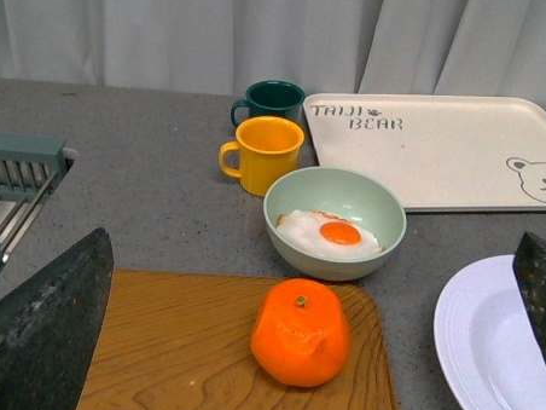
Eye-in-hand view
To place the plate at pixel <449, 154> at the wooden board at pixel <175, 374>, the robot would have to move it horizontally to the left in the image.
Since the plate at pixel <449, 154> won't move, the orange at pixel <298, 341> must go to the right in the image to meet it.
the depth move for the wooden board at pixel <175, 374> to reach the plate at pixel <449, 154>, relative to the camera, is farther
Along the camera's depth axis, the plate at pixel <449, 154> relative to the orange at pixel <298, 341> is farther.
